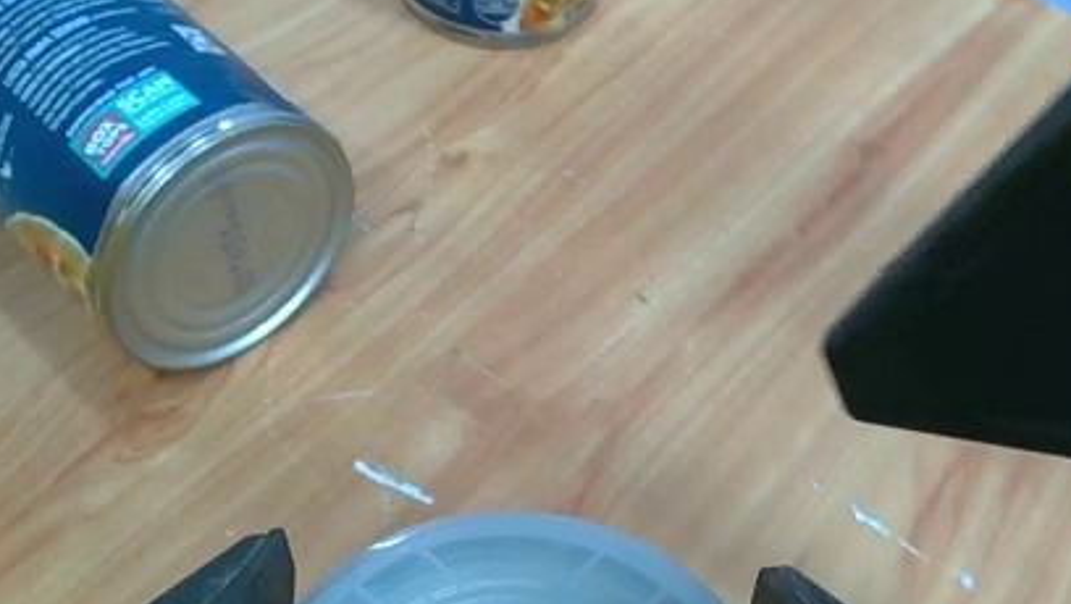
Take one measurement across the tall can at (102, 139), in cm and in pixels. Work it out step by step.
Real size ≈ 7.5 cm
Endpoints: (13, 229), (208, 34)
Apparent size = √((208 − 13)² + (229 − 34)²) = 276 px
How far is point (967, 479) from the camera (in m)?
0.320
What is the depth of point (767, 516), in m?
0.307
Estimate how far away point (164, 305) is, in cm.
28.1
